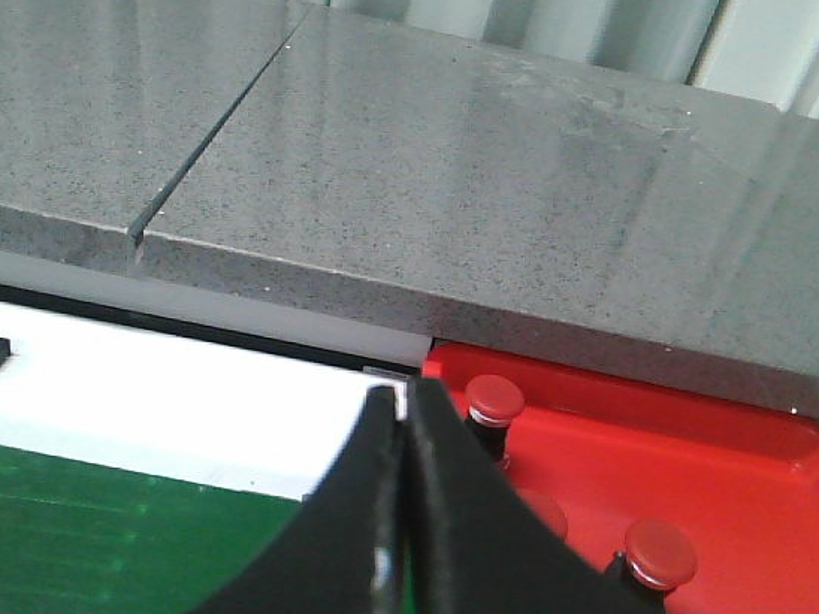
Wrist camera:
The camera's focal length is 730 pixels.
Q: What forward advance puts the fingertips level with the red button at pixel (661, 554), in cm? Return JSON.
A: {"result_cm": 21.2}
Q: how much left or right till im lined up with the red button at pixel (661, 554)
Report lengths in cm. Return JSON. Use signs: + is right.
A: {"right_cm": 13.4}
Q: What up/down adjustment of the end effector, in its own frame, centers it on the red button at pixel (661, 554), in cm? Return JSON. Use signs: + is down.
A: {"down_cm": 22.4}
